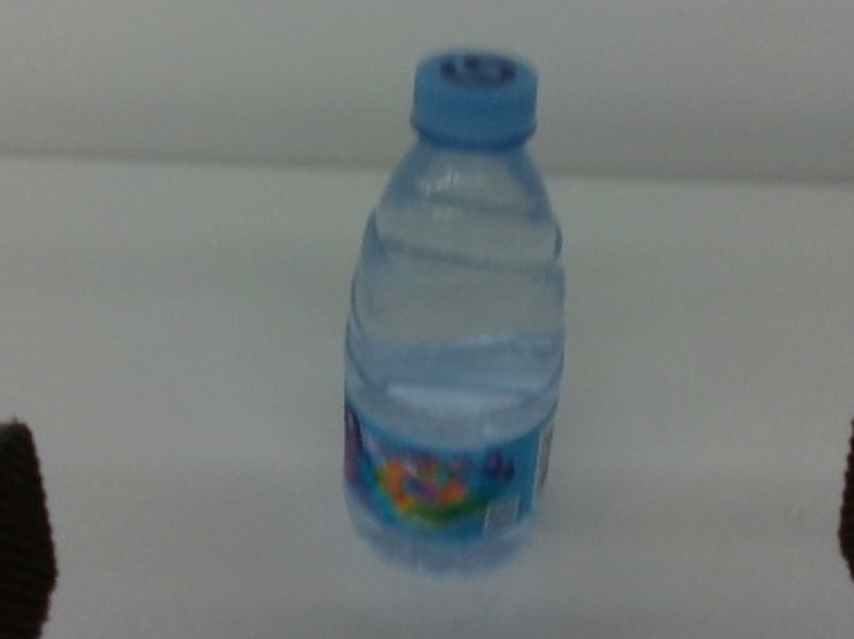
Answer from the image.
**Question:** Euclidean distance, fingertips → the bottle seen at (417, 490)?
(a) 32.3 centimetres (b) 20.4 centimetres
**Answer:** b

